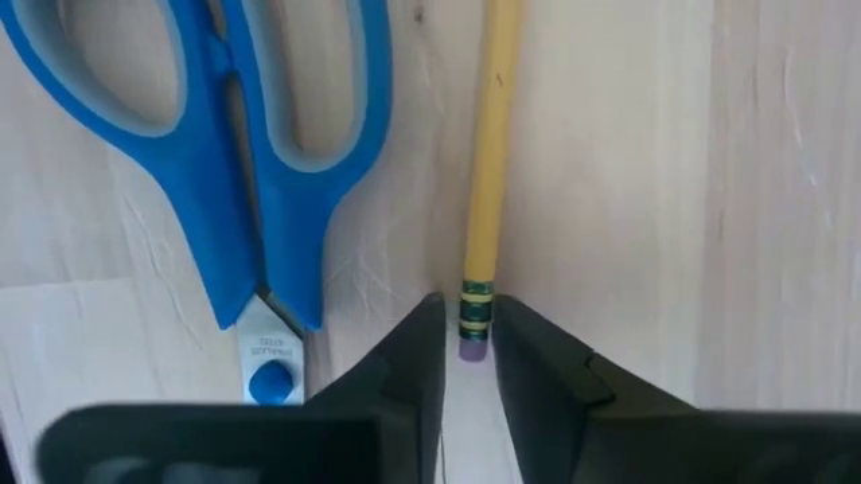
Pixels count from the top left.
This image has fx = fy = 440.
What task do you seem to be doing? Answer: I seem to be picking up or putting down a yellow pencil by its eraser end.
Compute the distance between the fingertips and the yellow pencil seen at (487, 162). Answer: 1.5 inches
How far sideways must you move the gripper to be aligned with the scissors seen at (257, 162)? Answer: 1.8 inches to the left
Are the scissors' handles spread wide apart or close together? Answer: The scissors' handles are close together.
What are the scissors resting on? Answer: The scissors are resting on a light wooden surface.
